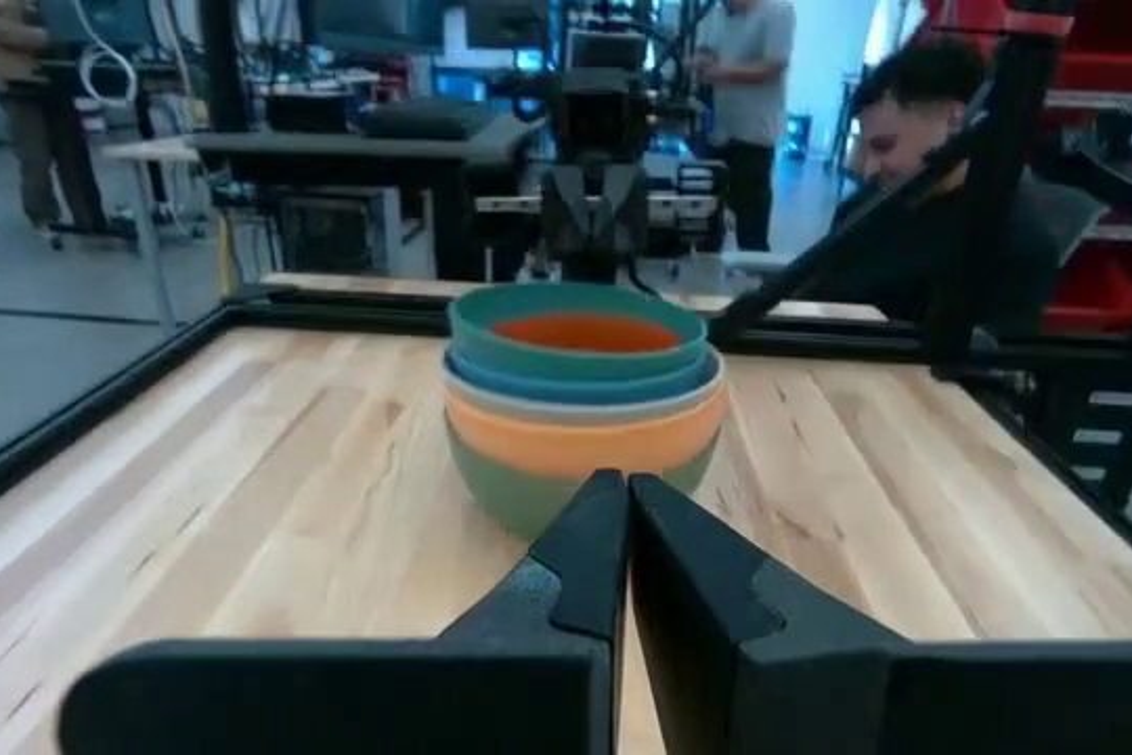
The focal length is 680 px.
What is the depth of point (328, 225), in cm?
345.6
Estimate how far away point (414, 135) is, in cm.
98.7
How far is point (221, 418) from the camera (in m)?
0.533
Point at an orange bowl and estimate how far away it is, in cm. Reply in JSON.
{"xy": [652, 447], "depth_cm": 35.3}
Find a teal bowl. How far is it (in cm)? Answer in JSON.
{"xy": [493, 305], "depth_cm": 44.0}
